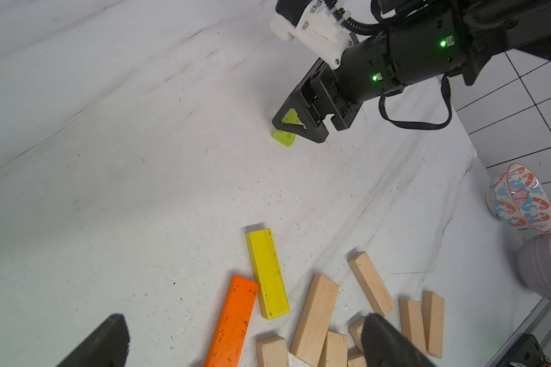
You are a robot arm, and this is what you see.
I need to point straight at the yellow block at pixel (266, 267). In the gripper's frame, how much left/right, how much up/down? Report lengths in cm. Aligning the claw with the yellow block at pixel (266, 267) in the gripper's frame takes 3.1 cm right and 13.1 cm down.
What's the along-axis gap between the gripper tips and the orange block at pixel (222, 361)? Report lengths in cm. Measured along the approach axis, the fingertips are short of the orange block at pixel (222, 361) by 8.8 cm.
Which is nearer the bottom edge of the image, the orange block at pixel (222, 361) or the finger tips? The orange block at pixel (222, 361) is nearer the bottom of the image than the finger tips.
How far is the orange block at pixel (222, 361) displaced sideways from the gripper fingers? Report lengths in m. Taken left-right from the claw, the orange block at pixel (222, 361) is located 0.016 m left.
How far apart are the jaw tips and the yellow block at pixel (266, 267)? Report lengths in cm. Measured at the fingertips, my distance to the yellow block at pixel (266, 267) is 20.9 cm.
